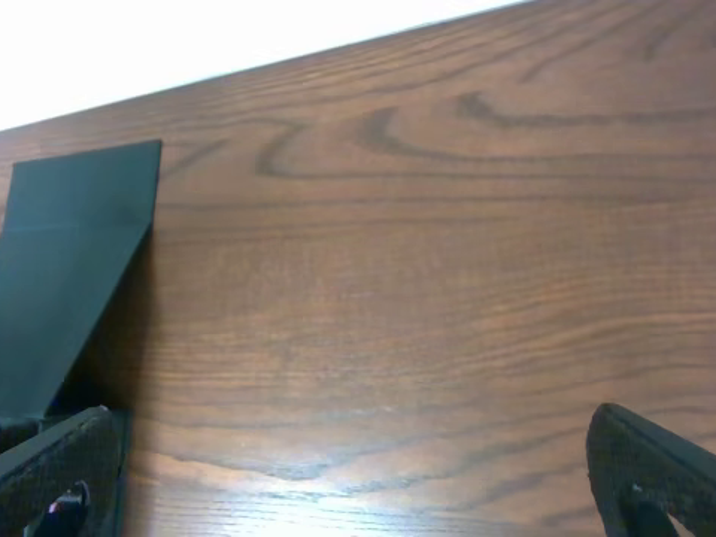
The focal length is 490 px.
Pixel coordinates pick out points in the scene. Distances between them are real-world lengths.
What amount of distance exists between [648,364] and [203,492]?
320 mm

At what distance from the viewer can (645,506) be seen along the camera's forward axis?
0.271 feet

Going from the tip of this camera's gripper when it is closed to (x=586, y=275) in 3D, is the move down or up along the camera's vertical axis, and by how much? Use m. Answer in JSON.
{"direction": "up", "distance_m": 0.030}

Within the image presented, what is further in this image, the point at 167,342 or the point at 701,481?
the point at 167,342

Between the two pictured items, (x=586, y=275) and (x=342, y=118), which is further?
(x=342, y=118)

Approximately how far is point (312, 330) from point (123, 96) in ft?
1.06

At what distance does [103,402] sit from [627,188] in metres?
0.44

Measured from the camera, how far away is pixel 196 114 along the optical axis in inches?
17.21

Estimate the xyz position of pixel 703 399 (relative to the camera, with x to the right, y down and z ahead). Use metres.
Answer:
(0.193, 0.073, 0.273)

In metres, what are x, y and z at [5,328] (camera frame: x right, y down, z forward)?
(-0.296, 0.051, 0.396)

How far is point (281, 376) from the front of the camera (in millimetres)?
362

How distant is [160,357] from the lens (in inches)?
15.82

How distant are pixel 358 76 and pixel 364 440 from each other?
0.28 metres

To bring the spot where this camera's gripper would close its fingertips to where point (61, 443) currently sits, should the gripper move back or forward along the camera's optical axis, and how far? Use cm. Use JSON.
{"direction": "back", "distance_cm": 1.8}

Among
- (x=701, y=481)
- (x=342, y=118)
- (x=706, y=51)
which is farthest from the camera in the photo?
(x=342, y=118)

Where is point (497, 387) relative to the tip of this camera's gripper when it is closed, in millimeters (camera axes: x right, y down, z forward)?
(91, 41, 215)

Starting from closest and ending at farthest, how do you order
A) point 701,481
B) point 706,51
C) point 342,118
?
1. point 701,481
2. point 706,51
3. point 342,118

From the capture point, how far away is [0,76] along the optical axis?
474mm

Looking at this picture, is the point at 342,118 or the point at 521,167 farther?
the point at 342,118

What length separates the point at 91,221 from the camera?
0.45 m

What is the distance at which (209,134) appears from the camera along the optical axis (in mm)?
427

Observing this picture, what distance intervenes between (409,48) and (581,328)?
0.24m

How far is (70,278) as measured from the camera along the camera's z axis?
0.41 meters

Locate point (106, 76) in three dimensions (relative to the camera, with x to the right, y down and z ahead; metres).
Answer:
(-0.249, -0.190, 0.469)

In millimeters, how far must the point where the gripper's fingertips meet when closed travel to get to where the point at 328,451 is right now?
262

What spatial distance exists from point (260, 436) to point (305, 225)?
162mm

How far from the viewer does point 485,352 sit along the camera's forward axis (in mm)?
316
